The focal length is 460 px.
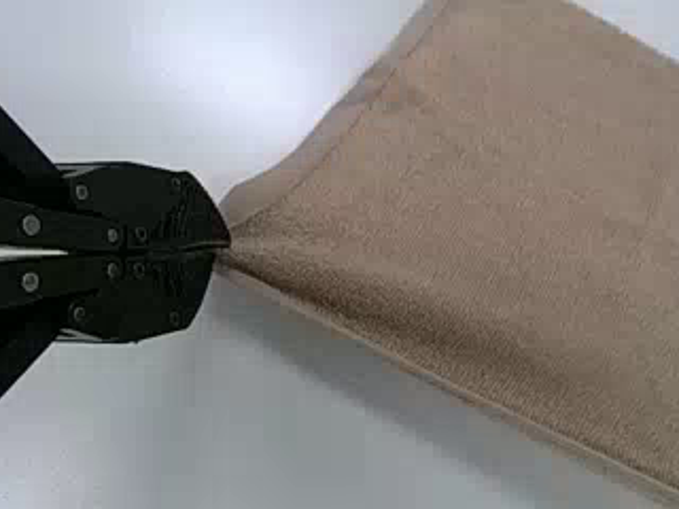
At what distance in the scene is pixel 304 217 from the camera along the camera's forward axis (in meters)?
0.232

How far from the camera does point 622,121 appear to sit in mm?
303

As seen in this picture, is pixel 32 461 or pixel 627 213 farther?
pixel 627 213

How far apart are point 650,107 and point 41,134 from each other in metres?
0.380

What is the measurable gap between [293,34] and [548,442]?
27.0 centimetres

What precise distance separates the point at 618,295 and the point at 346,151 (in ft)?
0.573

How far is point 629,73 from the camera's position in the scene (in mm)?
323

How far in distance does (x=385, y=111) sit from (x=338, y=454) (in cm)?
18.8

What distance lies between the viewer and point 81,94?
24.5 centimetres

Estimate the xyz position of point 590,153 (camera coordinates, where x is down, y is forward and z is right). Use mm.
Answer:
(-66, 286, 164)

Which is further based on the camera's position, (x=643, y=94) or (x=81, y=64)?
(x=643, y=94)

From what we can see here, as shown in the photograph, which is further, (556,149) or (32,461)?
(556,149)

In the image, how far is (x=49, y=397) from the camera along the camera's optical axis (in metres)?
0.195

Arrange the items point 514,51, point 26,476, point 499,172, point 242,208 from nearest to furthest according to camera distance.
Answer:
point 26,476
point 242,208
point 499,172
point 514,51

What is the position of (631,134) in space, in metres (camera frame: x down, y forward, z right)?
(-0.083, 0.300, 0.201)

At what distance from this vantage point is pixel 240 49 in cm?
27.3

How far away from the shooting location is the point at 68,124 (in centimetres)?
23.8

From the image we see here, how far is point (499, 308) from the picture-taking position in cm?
23.4

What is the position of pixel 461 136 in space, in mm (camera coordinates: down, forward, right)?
(-72, 274, 74)

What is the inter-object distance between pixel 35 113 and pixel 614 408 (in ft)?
1.080

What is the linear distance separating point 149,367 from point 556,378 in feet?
0.641

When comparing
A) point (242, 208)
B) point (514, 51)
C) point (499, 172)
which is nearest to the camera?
point (242, 208)

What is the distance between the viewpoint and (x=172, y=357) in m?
0.207
